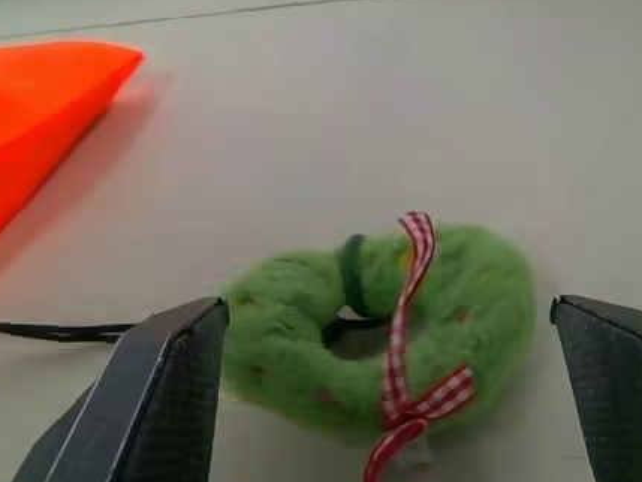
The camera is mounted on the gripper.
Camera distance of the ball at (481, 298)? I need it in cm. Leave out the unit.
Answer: 12.3
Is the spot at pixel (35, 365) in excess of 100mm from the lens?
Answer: yes
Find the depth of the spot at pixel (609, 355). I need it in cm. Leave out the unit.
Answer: 8.1
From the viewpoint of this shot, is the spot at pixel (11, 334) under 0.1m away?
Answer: no
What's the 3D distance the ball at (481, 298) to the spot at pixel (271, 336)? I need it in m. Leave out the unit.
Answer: 0.046
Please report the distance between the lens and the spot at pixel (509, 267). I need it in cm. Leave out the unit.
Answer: 12.8
